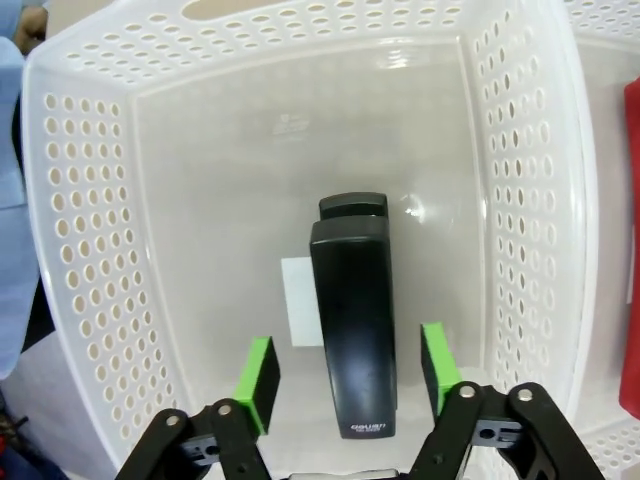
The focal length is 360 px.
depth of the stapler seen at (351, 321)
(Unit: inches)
5 in
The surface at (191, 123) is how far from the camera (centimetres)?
18 cm
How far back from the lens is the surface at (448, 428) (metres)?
0.08 m
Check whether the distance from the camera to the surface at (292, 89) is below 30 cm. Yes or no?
yes
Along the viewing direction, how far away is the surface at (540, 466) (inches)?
3 in
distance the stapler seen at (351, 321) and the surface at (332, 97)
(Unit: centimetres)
11 cm
